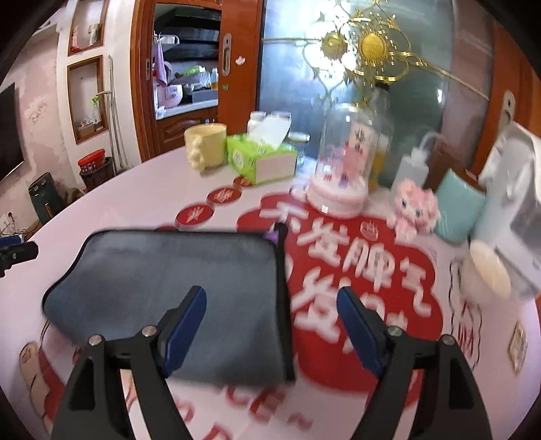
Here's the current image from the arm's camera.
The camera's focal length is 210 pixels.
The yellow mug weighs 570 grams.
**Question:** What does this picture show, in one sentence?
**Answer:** It shows a robot gripper above a patterned surface with a flat dark grey item in front and assorted household objects behind it.

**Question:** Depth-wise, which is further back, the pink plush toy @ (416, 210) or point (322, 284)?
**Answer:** pink plush toy @ (416, 210)

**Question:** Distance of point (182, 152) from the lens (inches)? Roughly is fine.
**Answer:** 20

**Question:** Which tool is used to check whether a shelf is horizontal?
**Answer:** A spirit level

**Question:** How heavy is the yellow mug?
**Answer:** The yellow mug weighs 570 grams.

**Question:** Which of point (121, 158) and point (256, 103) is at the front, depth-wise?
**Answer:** point (256, 103)

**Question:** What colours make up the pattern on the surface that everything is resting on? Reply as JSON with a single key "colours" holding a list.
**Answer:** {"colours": ["red", "white"]}

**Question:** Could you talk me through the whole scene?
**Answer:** A two-fingered gripper with blue tips reaches over a patterned surface where a dark grey, black-edged item lies flat. Behind it are a yellow mug, a green box, a clear container with a pink base and a fluffy pink toy, with a gold ornament rising above them. An open wooden doorway in the background shows part of another room.

